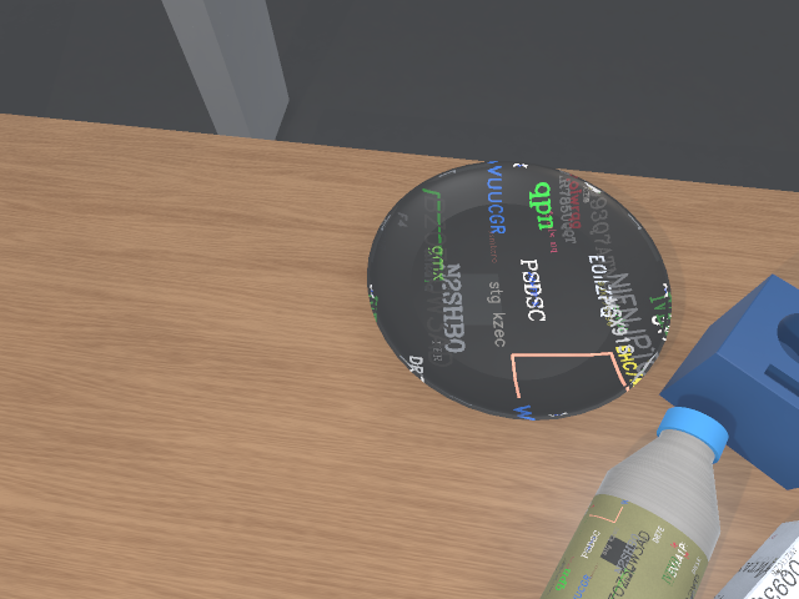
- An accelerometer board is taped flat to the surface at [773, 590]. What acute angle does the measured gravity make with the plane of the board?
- 90 deg
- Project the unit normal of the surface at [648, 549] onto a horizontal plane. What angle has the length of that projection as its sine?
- 9 deg
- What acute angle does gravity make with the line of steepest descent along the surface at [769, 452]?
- 0 deg
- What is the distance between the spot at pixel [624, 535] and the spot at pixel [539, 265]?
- 17.5 centimeters
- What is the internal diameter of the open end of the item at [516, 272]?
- 18.8 centimeters
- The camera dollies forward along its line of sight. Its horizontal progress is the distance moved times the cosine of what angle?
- 61 deg
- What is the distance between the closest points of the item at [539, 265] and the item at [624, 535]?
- 2.1 centimeters
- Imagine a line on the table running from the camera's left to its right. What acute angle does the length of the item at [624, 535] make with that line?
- 53 deg
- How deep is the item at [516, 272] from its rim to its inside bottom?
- 1.4 centimeters
